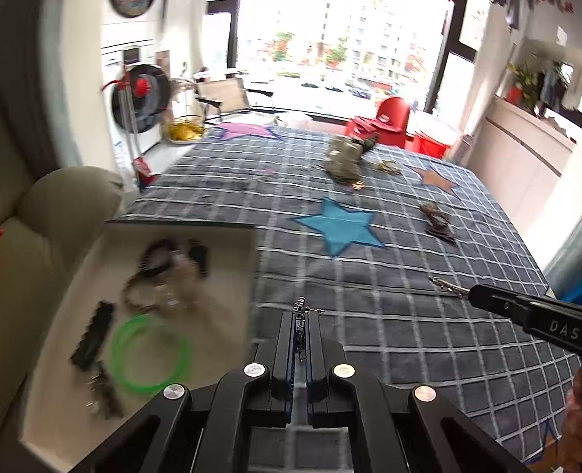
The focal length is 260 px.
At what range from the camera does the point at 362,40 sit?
163.3cm

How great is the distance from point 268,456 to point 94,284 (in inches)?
10.01

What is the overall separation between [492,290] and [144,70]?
1932 millimetres

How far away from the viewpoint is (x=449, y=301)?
272 mm

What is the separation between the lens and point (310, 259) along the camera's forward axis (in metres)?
0.306

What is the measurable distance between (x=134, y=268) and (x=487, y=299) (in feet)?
1.141

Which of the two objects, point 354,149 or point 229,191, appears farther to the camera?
point 354,149

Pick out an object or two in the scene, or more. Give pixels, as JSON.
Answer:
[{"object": "thin silver chain", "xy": [299, 310]}]

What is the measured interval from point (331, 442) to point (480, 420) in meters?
0.159

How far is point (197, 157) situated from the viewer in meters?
0.487

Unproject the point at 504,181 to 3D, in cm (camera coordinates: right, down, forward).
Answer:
(154.9, -43.8, 138.8)

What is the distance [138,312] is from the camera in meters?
0.220

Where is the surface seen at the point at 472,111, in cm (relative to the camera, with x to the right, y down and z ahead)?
(150.7, -109.3, 160.7)

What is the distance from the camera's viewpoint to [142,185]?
1.230 m

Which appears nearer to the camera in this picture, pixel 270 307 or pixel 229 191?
pixel 270 307

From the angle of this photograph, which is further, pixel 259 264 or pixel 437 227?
pixel 437 227

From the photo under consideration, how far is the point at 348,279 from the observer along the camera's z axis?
11.30 inches

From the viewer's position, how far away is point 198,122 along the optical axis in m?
1.923
